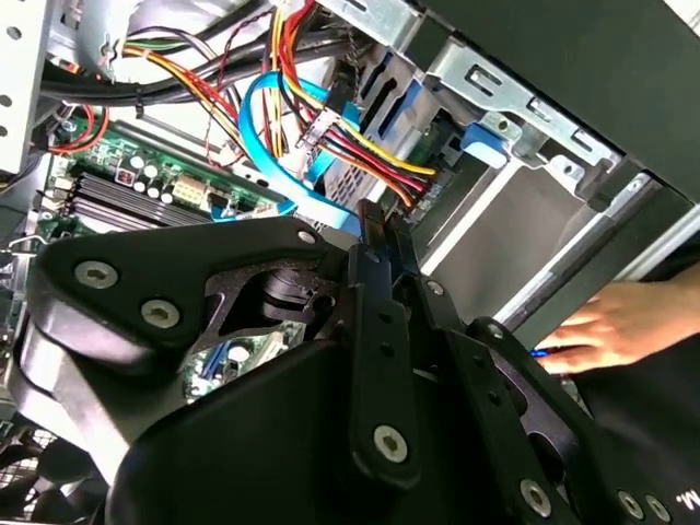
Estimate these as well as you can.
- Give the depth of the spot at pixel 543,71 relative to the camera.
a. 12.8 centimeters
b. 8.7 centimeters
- a
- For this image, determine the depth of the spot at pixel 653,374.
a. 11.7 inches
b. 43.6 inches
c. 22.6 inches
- c
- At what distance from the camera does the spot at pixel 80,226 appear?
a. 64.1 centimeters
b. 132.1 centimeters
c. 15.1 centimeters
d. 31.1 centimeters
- d
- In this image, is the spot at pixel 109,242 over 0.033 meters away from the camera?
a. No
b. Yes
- b
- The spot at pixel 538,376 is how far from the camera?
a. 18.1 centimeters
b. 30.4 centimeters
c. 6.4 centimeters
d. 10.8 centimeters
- d
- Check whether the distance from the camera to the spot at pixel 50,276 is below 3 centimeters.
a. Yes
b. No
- b
